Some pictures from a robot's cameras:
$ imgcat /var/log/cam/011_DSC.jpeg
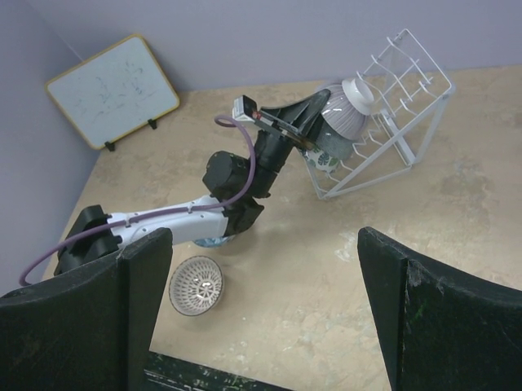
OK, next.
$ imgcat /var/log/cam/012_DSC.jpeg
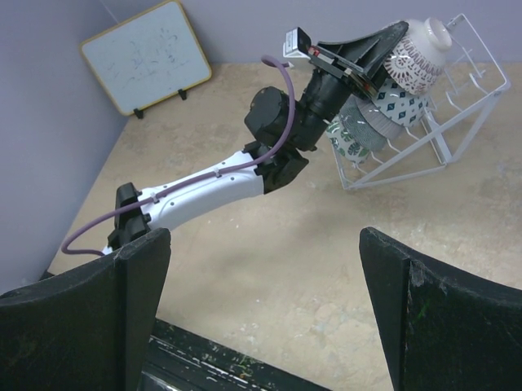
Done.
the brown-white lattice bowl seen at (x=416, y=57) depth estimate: 41.5 centimetres
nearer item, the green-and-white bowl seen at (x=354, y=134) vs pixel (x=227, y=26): the green-and-white bowl seen at (x=354, y=134)
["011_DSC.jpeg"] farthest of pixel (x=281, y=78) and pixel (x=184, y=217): pixel (x=281, y=78)
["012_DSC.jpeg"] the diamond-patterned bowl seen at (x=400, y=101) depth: 47.8 centimetres
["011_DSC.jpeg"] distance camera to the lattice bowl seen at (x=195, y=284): 64.0 centimetres
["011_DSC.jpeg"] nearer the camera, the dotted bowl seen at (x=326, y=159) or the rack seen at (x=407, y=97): the dotted bowl
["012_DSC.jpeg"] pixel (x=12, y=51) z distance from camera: 70.7 centimetres
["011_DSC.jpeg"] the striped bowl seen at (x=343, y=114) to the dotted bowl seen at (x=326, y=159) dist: 10.2 centimetres
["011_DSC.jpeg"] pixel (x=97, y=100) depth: 88.6 centimetres
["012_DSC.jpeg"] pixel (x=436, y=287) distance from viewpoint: 7.9 centimetres
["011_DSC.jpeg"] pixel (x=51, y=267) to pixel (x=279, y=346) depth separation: 26.6 centimetres
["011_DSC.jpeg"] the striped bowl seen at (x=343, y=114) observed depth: 51.0 centimetres
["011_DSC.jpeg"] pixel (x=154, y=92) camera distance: 90.1 centimetres
